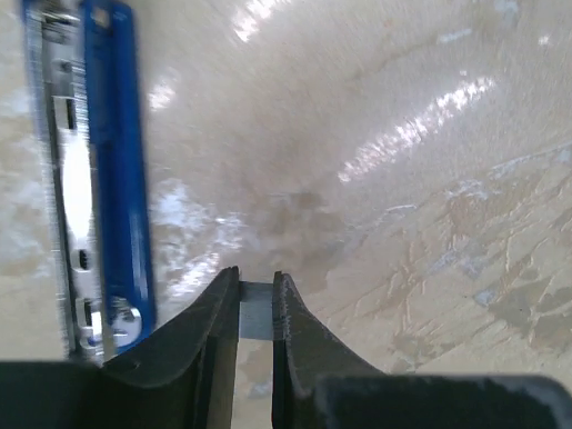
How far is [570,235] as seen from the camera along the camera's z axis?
18.3 centimetres

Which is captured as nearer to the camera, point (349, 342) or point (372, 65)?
point (372, 65)

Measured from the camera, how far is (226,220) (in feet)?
0.611

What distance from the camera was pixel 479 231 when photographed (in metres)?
0.184

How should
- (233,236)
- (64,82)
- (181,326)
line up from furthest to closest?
(233,236) → (64,82) → (181,326)

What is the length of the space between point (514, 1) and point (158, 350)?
0.162 m

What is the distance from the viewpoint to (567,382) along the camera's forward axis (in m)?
0.210

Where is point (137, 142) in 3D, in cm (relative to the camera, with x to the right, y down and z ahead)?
(-5.9, -2.8, 16.9)

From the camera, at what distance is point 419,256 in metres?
0.189

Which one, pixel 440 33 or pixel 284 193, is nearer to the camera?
pixel 440 33

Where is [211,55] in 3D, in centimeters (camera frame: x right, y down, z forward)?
(-2.8, -6.0, 16.2)

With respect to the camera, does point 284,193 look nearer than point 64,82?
No

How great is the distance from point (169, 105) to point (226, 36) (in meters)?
0.035

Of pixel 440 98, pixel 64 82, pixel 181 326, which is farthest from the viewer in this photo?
pixel 440 98

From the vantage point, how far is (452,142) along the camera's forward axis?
171mm

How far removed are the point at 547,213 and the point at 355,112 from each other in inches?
3.58

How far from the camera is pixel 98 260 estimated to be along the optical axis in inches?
6.54

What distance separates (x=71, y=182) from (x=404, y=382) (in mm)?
152

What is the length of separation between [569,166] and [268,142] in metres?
0.120

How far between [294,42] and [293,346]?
11.7 centimetres

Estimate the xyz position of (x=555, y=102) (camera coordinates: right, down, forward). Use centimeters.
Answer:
(10.2, -4.2, 16.3)

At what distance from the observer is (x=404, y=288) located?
19.5 centimetres

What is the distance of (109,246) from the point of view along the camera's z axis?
18.0 cm
